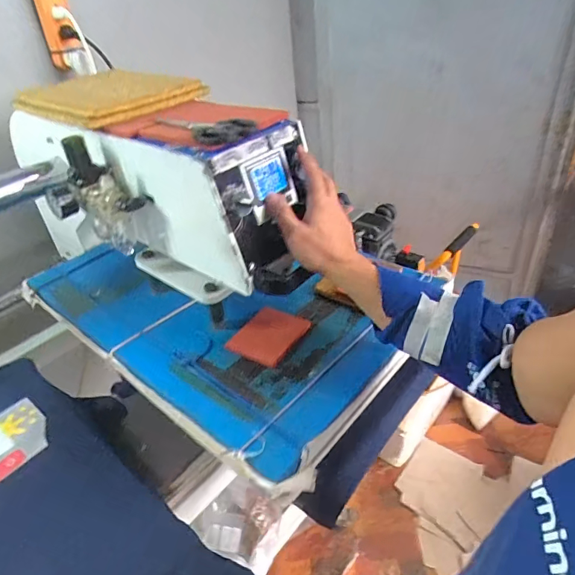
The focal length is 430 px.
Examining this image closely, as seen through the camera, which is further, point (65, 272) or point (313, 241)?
point (65, 272)

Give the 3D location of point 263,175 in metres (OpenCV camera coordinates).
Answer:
(-0.029, -0.131, 0.504)

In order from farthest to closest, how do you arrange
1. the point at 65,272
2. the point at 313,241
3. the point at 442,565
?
the point at 442,565, the point at 65,272, the point at 313,241

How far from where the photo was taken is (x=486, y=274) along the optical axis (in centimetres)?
170.6

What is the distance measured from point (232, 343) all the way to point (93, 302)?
290mm

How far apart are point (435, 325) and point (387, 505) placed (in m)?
1.20

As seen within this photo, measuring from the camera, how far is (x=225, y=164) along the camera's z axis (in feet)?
1.52

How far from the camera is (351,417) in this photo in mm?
500

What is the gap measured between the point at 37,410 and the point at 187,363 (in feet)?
1.01

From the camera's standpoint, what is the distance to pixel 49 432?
2.143ft

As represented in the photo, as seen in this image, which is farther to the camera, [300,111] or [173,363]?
[300,111]

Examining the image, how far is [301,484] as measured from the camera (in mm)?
435

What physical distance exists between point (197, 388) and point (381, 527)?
3.684 ft

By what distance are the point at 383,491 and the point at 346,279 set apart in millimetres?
1224

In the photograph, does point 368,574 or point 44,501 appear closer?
point 44,501

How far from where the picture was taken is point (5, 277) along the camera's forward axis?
107.8cm

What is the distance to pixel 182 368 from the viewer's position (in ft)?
1.84

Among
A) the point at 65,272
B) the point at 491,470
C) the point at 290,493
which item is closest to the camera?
the point at 290,493

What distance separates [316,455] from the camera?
455 mm

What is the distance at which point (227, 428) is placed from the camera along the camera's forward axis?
482 mm

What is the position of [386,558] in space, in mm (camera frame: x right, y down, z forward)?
(298, 815, 1299)

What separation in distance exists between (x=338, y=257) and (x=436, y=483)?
49.91 inches

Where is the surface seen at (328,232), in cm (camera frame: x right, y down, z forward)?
(4.7, -6.4, 50.0)
